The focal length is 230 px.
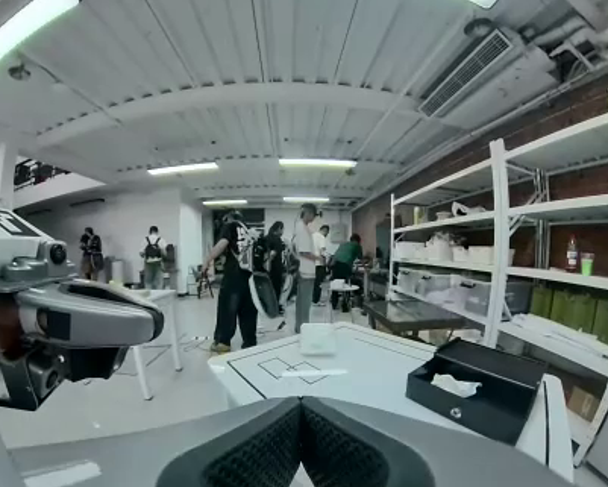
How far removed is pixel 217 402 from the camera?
1.414 meters

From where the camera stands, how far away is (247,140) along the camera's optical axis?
3624mm

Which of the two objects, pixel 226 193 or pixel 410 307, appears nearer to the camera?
pixel 410 307

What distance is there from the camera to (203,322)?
10.919 ft

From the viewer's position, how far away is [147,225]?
4.979 m

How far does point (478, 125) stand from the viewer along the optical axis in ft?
7.264

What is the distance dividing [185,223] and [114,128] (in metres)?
2.923

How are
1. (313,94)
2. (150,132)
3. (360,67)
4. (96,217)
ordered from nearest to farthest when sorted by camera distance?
(360,67) → (313,94) → (150,132) → (96,217)

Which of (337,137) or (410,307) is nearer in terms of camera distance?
(410,307)

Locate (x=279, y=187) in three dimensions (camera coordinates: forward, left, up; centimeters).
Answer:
(566.5, 59.6, 139.5)

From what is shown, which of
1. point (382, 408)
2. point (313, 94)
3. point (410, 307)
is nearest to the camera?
point (382, 408)

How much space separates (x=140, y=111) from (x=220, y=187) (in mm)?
3255

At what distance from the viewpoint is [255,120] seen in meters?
3.054

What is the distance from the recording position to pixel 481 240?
7.631 feet

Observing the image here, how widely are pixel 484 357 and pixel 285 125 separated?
11.522ft

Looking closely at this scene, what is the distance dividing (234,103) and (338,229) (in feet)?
13.938

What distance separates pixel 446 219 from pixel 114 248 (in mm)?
6606

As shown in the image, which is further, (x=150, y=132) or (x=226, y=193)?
(x=226, y=193)

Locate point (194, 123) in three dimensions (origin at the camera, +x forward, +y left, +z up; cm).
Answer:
(295.3, 151.9, 172.4)

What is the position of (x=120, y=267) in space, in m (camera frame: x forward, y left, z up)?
(4.655, 4.416, -0.459)

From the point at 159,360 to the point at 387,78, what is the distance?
3.816 metres

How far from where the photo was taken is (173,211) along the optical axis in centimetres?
513.6

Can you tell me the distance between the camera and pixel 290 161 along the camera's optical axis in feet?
12.082
